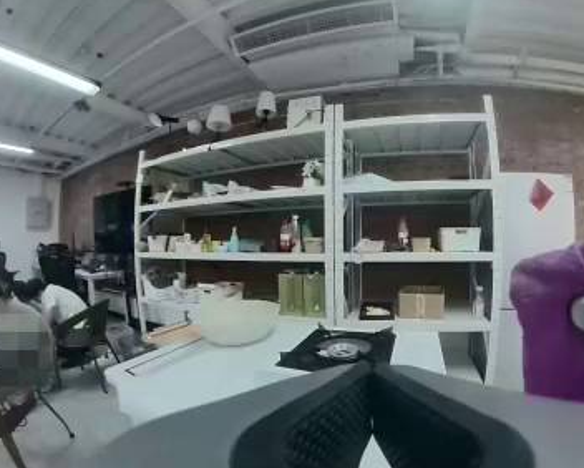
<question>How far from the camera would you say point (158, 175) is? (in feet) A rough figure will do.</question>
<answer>9</answer>
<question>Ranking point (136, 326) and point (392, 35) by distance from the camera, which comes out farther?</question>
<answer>point (136, 326)</answer>
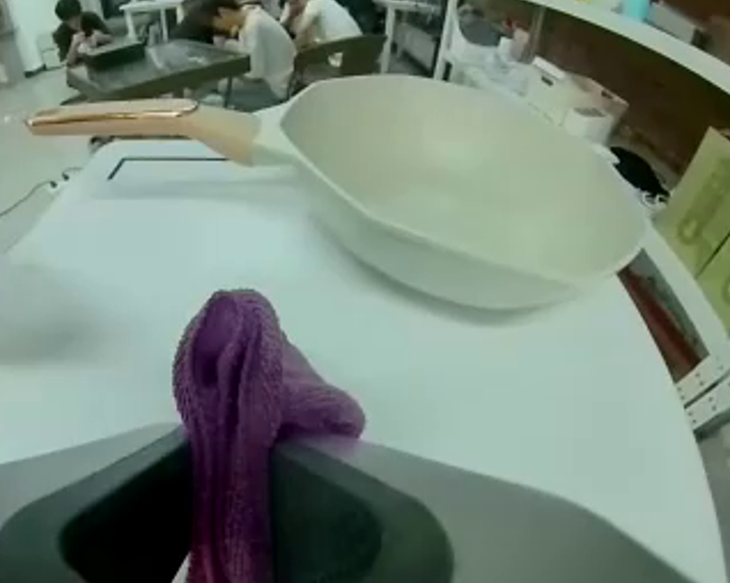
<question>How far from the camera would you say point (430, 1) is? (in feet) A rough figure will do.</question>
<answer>8</answer>
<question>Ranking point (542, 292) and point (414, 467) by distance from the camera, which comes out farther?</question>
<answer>point (542, 292)</answer>
